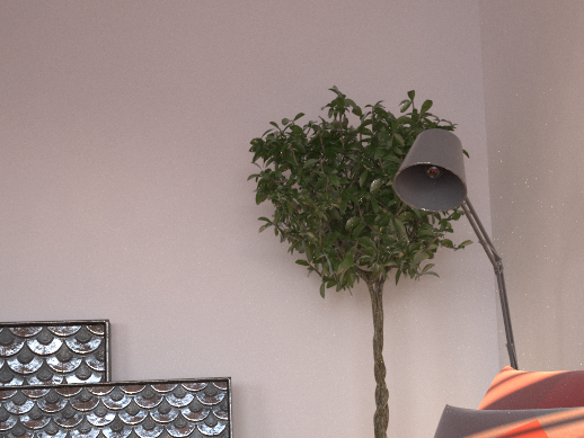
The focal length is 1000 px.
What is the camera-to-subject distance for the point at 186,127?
12.9 ft

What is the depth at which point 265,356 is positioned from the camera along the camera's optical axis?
3.80m

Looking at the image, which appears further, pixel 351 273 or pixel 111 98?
pixel 111 98

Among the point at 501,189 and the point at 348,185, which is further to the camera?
the point at 501,189

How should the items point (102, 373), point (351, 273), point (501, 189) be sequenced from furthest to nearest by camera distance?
point (501, 189) → point (102, 373) → point (351, 273)

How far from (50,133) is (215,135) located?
0.61 metres

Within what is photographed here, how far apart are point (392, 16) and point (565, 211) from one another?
1300 millimetres

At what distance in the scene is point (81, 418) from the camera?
3523mm

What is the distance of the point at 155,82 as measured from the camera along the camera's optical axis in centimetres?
396

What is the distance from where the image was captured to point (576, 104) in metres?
3.12

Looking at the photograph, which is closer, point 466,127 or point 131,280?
point 131,280

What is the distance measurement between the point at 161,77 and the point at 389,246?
4.03 feet

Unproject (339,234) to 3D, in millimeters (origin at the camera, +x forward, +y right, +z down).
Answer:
(3367, 162, 54)

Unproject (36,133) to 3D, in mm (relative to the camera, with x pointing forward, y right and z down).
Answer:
(3873, -942, -314)

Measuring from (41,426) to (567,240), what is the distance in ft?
6.23

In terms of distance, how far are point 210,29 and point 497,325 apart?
1.63m

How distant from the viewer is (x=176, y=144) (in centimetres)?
392

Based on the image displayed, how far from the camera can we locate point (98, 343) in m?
3.67

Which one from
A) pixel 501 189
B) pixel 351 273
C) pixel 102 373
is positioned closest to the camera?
pixel 351 273

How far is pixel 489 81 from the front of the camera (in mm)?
4021

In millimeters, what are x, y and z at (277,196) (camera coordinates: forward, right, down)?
(3433, -45, -75)

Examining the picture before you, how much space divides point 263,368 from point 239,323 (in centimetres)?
19

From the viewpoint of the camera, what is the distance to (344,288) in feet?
12.1
